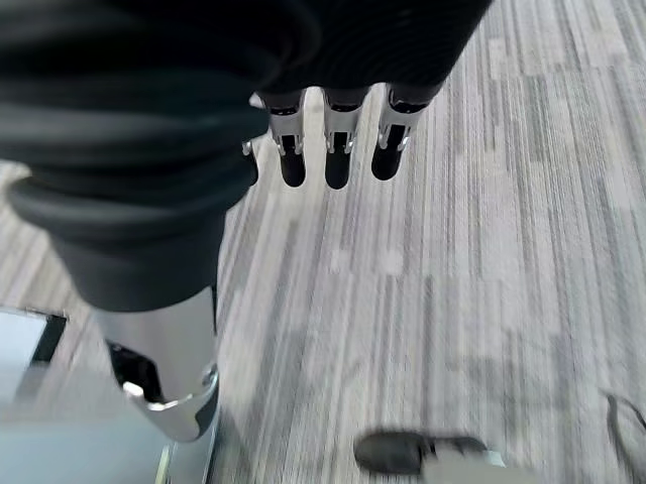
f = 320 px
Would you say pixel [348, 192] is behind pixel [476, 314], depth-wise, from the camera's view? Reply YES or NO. YES
